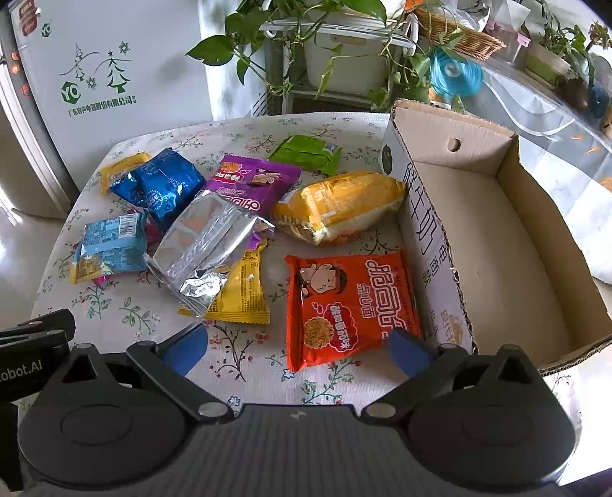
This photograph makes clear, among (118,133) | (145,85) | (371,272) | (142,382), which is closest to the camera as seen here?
(142,382)

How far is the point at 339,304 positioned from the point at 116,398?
159mm

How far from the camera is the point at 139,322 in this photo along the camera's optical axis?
0.21m

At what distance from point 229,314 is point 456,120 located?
1.045ft

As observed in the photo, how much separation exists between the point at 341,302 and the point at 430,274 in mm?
71

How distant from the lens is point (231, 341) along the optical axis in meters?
0.20

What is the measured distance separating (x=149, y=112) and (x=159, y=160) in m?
0.26

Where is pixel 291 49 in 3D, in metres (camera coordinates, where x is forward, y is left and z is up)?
(0.318, 0.007, 0.297)

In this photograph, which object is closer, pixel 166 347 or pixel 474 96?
pixel 166 347

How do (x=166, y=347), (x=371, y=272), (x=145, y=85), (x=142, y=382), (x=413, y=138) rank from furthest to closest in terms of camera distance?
(x=145, y=85)
(x=413, y=138)
(x=371, y=272)
(x=166, y=347)
(x=142, y=382)

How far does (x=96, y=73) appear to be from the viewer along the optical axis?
329 mm

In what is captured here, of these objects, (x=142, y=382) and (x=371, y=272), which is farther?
(x=371, y=272)

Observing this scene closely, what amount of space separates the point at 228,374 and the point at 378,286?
0.13 meters

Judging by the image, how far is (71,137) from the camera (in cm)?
46.4

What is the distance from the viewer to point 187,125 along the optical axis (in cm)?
42.0

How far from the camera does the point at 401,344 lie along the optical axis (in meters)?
0.11

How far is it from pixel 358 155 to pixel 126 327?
328 mm

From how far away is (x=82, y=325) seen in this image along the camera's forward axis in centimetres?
20.1

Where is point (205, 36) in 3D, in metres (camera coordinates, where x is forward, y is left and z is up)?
(0.295, 0.129, 0.319)

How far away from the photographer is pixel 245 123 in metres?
0.40

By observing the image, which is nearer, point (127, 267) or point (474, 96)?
point (127, 267)

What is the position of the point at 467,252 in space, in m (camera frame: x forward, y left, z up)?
(0.248, -0.171, 0.009)

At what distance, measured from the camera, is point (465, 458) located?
1.41 inches
